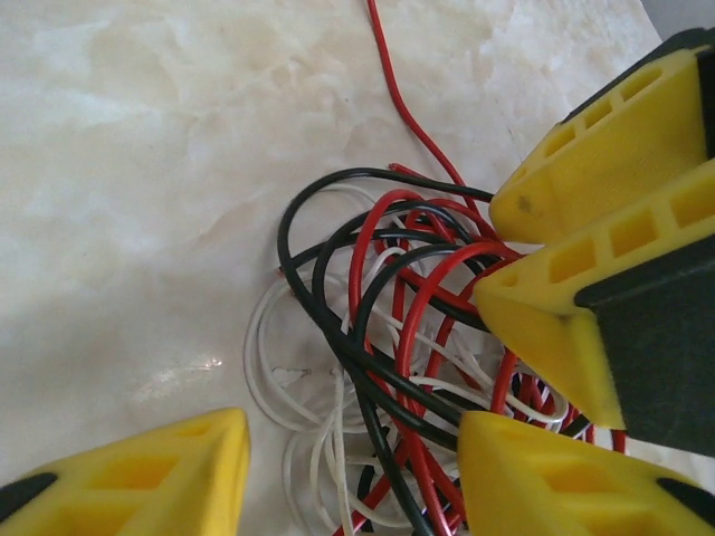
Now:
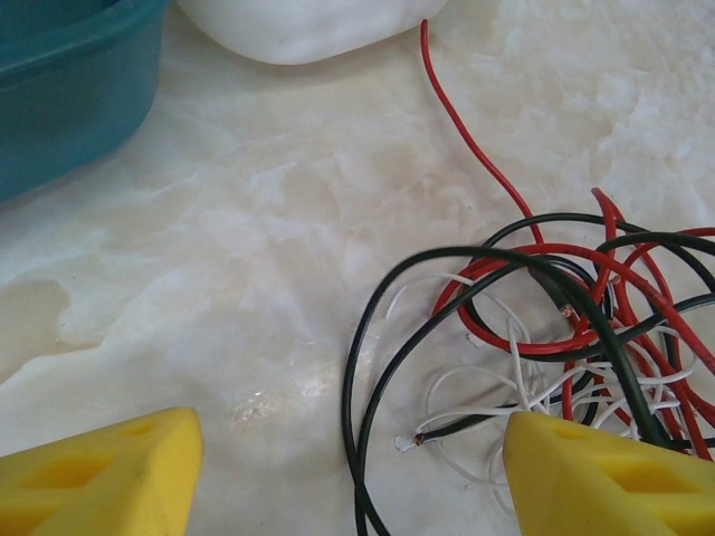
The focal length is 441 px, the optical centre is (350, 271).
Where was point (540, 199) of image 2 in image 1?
[425, 96]
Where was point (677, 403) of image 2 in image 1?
hidden
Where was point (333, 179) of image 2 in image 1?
[166, 50]
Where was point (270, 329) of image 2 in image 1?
[80, 243]
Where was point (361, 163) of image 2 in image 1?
[204, 35]
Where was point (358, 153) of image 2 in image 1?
[199, 22]
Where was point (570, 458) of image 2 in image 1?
on the gripper
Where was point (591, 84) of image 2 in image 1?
out of view
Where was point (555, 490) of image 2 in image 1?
on the gripper
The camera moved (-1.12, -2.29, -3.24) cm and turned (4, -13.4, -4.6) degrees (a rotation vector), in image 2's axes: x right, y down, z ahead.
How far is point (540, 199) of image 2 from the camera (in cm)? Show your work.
In image 1: (425, 96)
Lens distortion: small
Corrected for the turn = (425, 96) rotated by (-4, 13.4, 4.6) degrees = (548, 130)
Shift in y = 130 - 199 = -69 px
Pixels from centre = 130 - 271 = -141 px
Depth = (focal length * move down - pixels from centre * move ahead) / shift = (441 * (-2.29) - (-141) * (-3.24)) / (-69) = (-1009.89 - 456.84) / (-69) = -1466.73 / (-69) = 21.3 cm
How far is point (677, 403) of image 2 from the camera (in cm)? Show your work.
In image 1: hidden, so can't triangulate
Depth by eye ~ 16.2 cm
